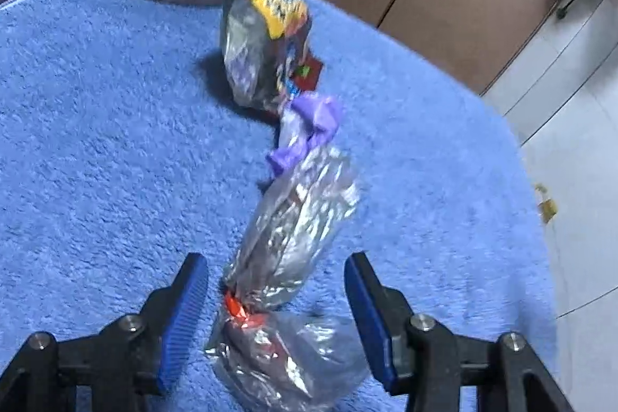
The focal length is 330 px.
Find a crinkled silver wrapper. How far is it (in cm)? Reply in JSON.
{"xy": [297, 221], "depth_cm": 12.6}
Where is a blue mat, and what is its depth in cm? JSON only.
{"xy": [43, 162], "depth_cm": 13.9}
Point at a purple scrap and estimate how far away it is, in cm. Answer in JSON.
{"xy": [313, 125], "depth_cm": 17.9}
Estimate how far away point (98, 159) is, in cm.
15.3
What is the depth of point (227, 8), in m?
0.174
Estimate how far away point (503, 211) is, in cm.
25.5
